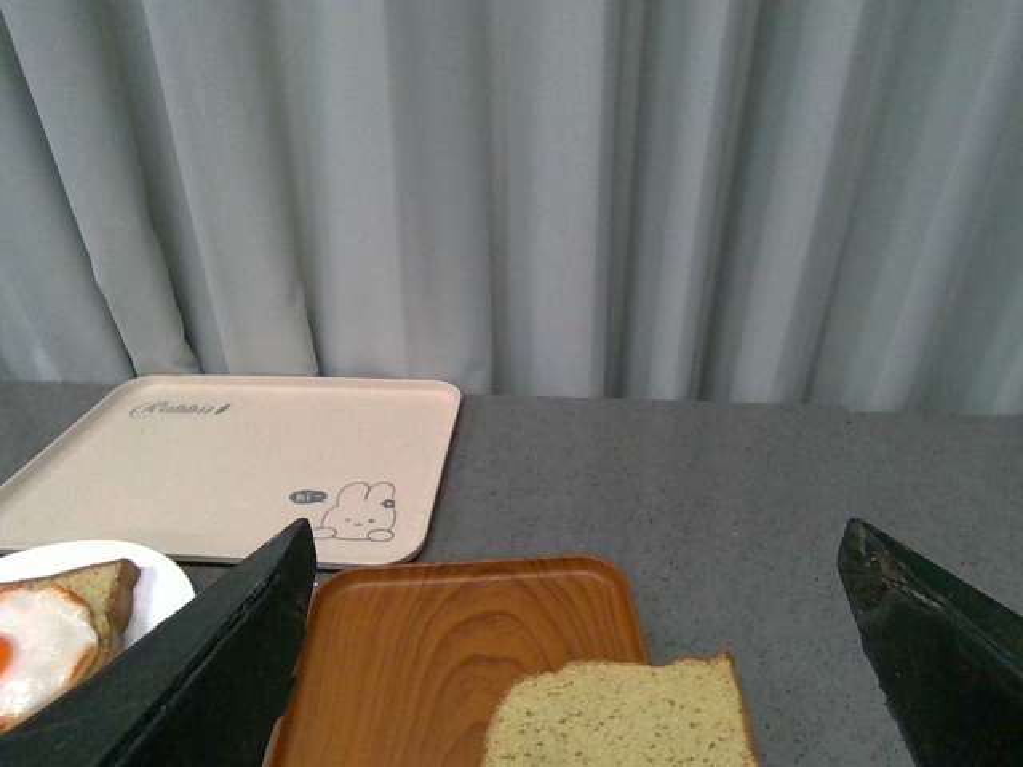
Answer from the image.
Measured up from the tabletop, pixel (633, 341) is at two inches.
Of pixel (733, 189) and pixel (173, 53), pixel (733, 189) is lower.
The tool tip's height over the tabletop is eleven inches.
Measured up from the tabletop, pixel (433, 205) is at eight inches.
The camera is fourteen inches above the tabletop.
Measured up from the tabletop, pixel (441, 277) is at five inches.
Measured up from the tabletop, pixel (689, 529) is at zero inches.
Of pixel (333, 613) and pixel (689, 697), pixel (333, 613) is lower.
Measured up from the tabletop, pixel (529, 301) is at four inches.
